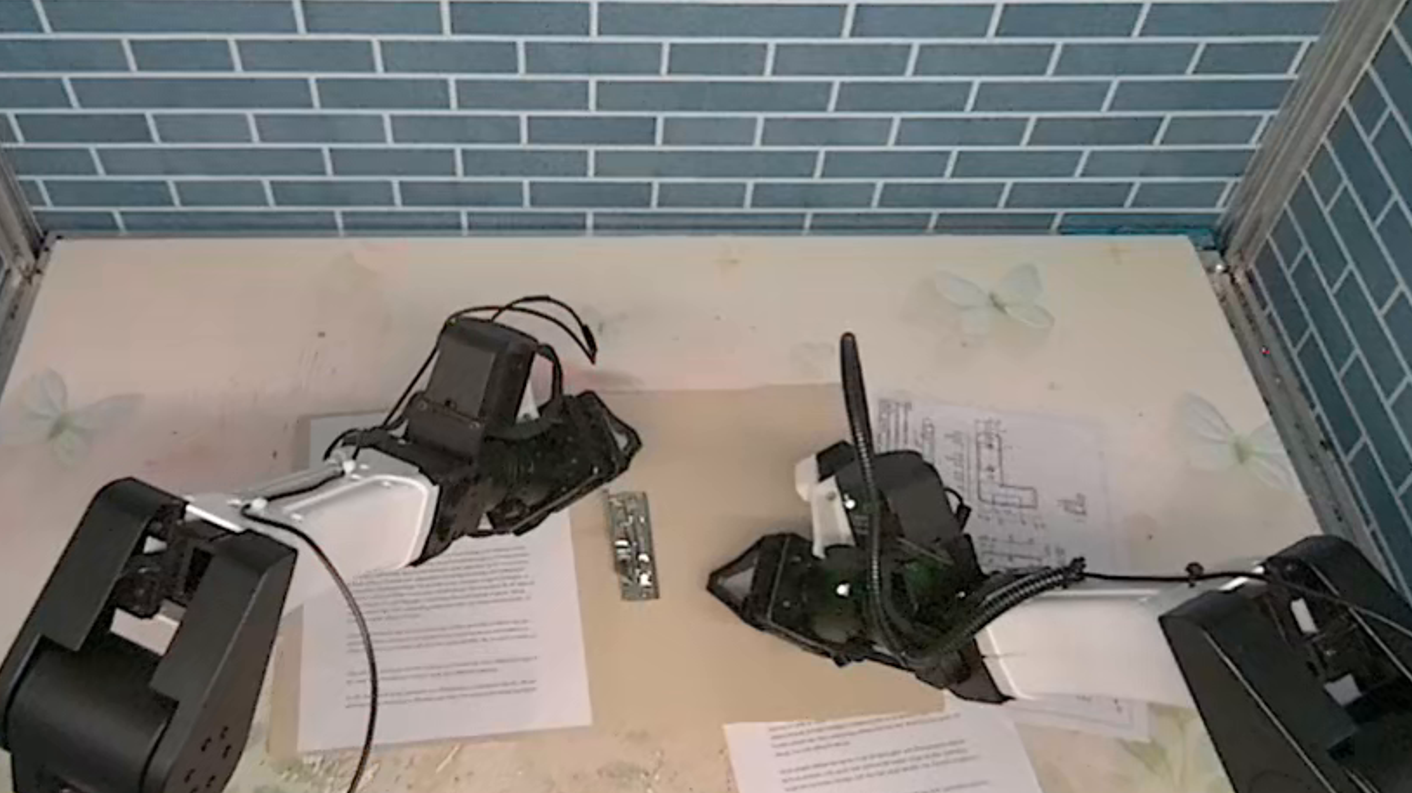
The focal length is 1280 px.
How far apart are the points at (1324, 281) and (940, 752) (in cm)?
59.6
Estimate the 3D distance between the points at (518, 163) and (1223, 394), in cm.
67.2
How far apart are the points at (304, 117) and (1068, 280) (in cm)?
74.5
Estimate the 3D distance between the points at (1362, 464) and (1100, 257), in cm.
29.0
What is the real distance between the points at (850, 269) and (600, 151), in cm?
26.5
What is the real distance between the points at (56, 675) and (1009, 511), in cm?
77.0
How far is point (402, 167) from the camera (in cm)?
121.7
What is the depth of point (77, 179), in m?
1.23
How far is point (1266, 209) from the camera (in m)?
1.25
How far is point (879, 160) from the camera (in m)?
1.21
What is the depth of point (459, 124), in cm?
117.4
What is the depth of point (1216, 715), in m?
0.53
